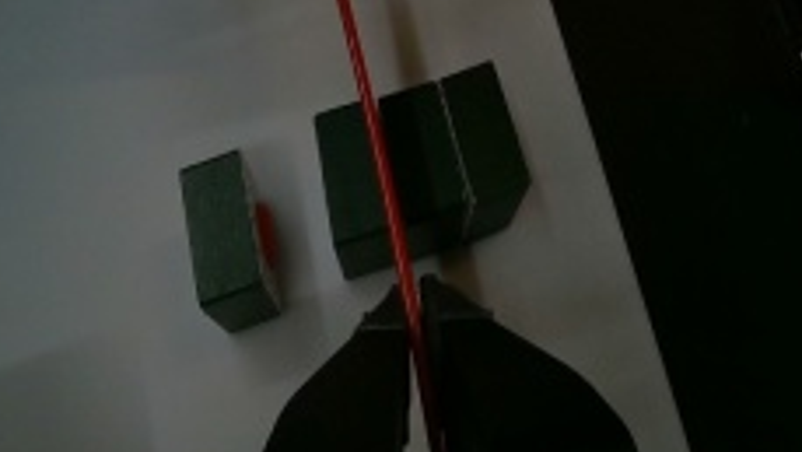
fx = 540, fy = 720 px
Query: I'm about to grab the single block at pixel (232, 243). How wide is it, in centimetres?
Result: 2.2cm
